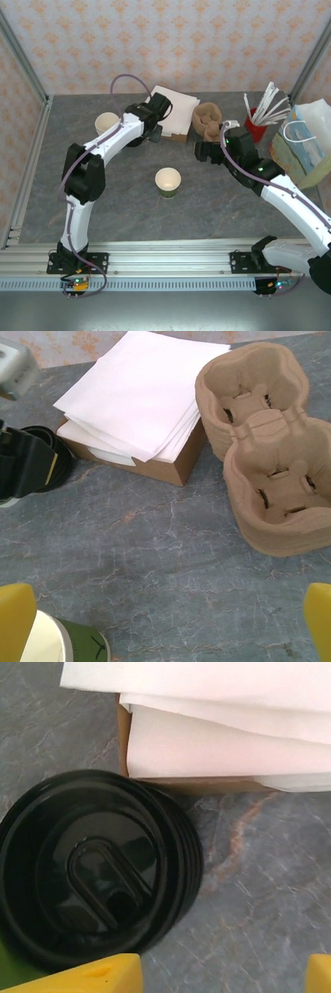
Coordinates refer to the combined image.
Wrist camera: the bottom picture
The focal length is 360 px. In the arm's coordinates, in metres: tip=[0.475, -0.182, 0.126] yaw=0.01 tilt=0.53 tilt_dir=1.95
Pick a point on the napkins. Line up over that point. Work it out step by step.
Napkins: at (295, 676)
Spot straight below the gripper: (265, 907)
Offset right in the picture ≈ 0.020 m
Offset up in the picture ≈ 0.100 m
Picture right, in the arm's axes = (cos(yaw), sin(yaw)) = (cos(0.01), sin(0.01)) = (1.000, 0.010)
Picture up, in the arm's axes = (-sin(yaw), cos(yaw)) = (-0.010, 1.000)
Move = offset right × picture right + offset up × picture up = 0.020 × (1.000, 0.010) + 0.100 × (-0.010, 1.000) = (0.019, 0.100) m
New position = tip + move = (0.475, -0.182) + (0.019, 0.100) = (0.494, -0.082) m
Distance to move = √(0.019² + 0.100²) = 0.102 m
Lined up before moving (within 0.02 m)? 0.102 ≥ 0.02, so no
